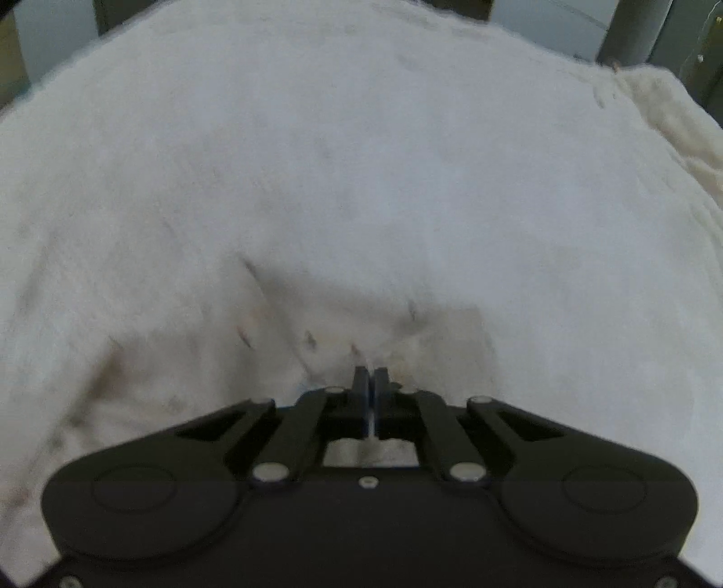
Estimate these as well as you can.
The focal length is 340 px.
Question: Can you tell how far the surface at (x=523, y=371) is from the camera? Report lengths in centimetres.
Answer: 18.3

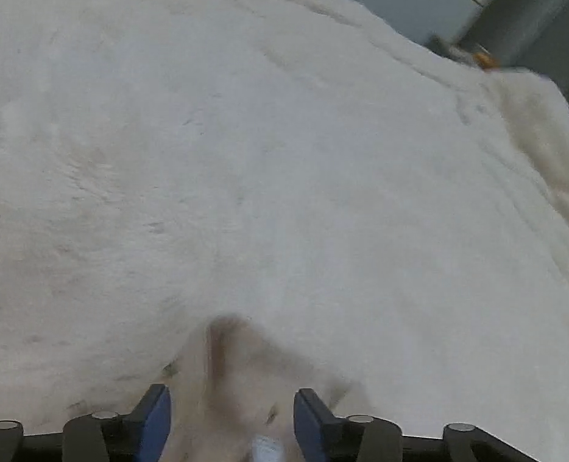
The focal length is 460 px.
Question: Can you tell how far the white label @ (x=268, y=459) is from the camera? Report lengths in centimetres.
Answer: 21.4

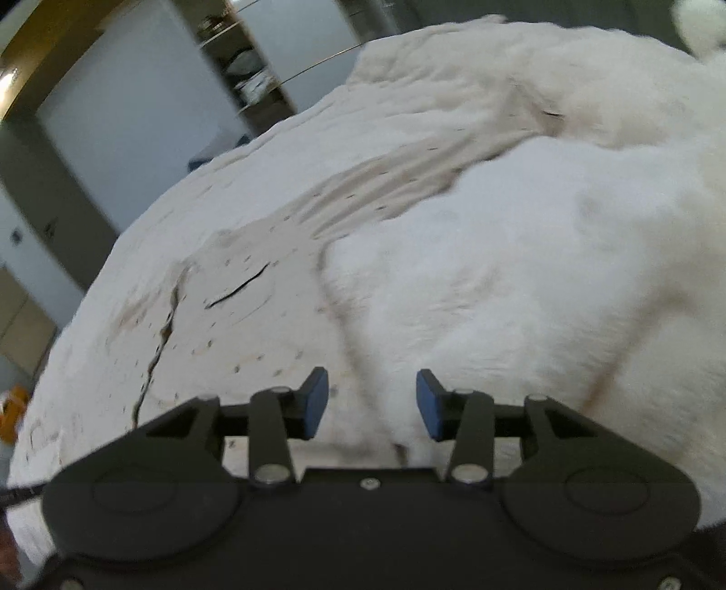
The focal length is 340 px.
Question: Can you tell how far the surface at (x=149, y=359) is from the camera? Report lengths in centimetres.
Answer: 41.5

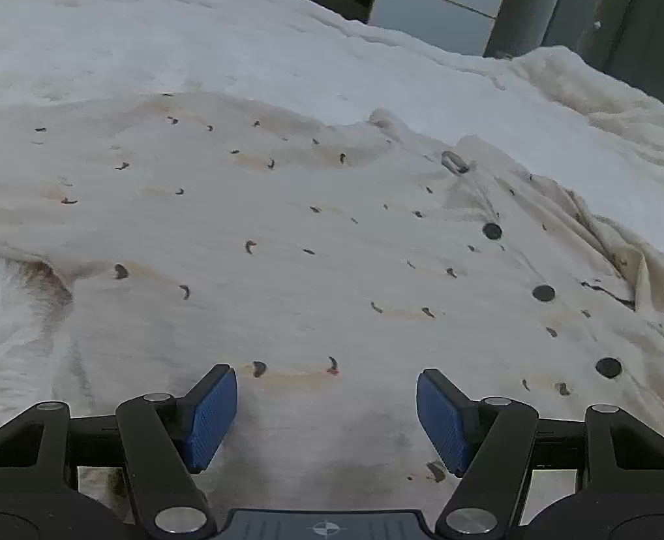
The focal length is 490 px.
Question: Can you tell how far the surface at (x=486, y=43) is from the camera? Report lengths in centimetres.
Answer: 209.5

